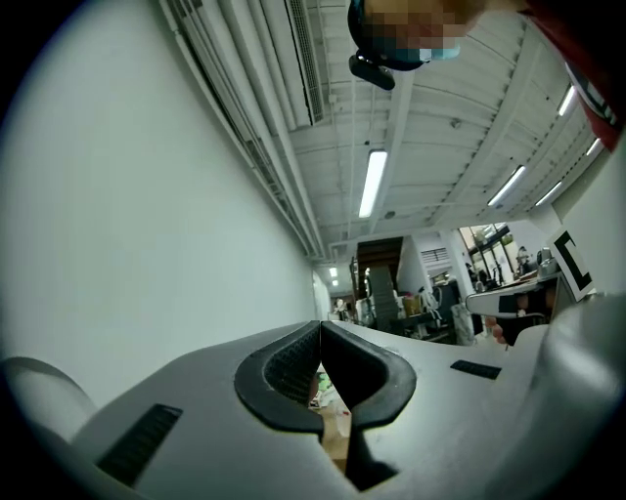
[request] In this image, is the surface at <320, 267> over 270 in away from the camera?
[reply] no
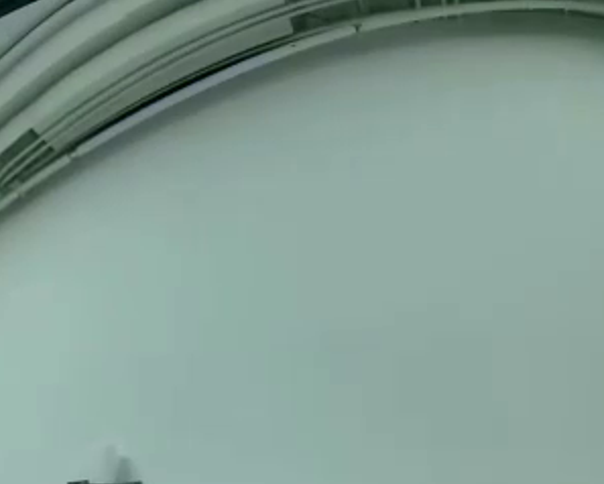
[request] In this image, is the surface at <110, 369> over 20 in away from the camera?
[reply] yes
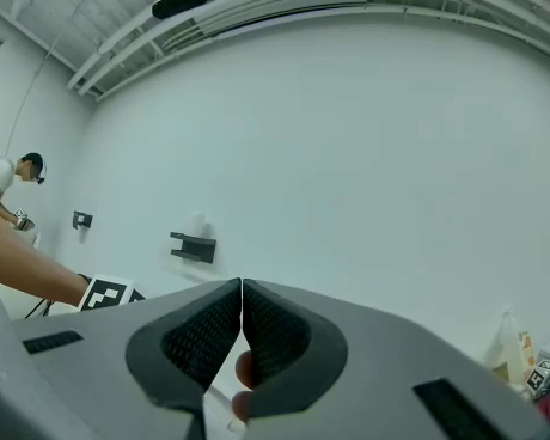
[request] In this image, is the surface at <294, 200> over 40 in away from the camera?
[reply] no
